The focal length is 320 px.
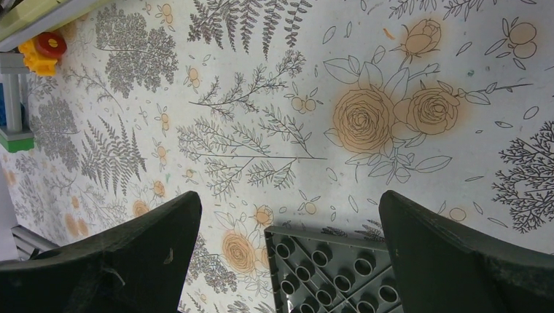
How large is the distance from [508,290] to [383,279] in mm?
156

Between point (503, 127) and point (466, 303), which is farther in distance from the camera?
point (503, 127)

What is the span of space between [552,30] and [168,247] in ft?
0.610

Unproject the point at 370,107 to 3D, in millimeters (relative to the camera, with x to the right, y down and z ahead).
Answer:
(57, -30, 190)

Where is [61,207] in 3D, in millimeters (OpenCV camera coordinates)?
(-341, 81, 510)

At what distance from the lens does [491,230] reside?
0.545ft

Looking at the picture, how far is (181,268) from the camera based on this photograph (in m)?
0.125

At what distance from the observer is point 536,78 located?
14.1cm

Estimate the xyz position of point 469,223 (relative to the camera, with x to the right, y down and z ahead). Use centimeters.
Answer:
(10.9, 3.8, 17.2)

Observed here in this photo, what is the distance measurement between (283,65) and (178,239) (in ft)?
0.467

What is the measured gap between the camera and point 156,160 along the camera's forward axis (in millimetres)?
331

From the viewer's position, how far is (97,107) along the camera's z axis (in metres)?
0.376

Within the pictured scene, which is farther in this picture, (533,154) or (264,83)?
(264,83)

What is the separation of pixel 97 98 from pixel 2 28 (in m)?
0.098

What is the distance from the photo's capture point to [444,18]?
15.8 centimetres

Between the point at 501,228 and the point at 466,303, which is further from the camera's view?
the point at 501,228

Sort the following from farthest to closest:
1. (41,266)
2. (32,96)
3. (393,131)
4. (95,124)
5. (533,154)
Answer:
(32,96), (95,124), (393,131), (533,154), (41,266)

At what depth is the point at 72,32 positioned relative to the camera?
0.369m

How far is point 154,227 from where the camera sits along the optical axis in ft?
0.335

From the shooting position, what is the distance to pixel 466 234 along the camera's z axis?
0.287ft

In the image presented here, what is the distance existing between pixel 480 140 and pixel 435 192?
38mm

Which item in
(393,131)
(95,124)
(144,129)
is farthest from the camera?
(95,124)

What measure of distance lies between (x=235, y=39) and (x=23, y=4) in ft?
0.586
